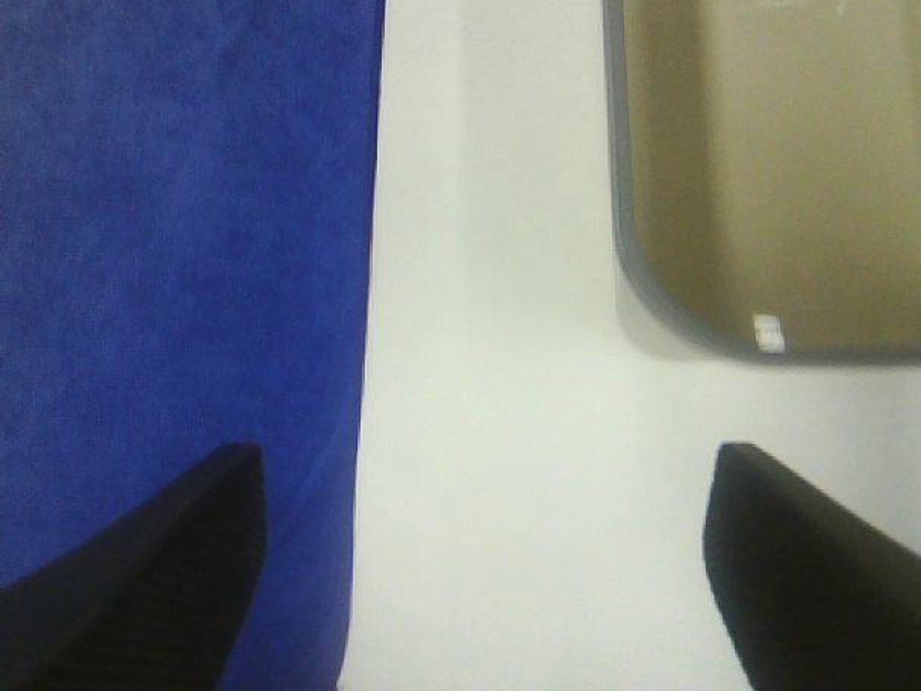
| the small white tag seen at (768, 334) forward distance from tips along the approach axis | 294 mm |
| the small white tag seen at (768, 334) lateral offset relative to the gripper | 168 mm right |
